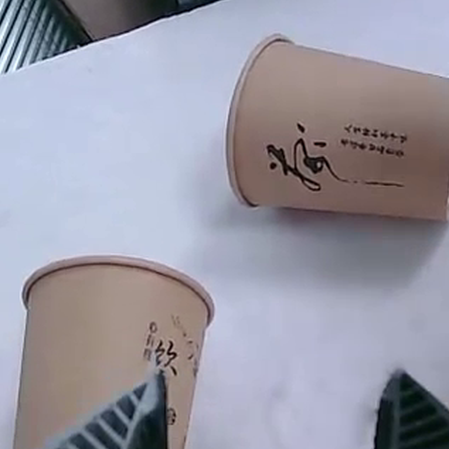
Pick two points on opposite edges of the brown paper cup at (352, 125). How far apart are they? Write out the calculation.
Physical size ≈ 6.0 cm
Edges: (332, 209), (369, 61)
Size in pixels = sqrt((369 - 332)^2 + (209 - 61)^2) = 153 px
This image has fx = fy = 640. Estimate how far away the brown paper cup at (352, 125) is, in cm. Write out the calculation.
Depth = focal length * physical size / size in pixels = 640 * 6.0 / 153 = 25.1 cm
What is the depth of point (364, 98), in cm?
24.7
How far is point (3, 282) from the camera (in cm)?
36.2
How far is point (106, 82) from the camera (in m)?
0.47
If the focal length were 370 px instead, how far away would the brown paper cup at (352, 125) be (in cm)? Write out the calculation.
Depth = focal length * physical size / size in pixels = 370 * 6.0 / 153 = 14.5 cm
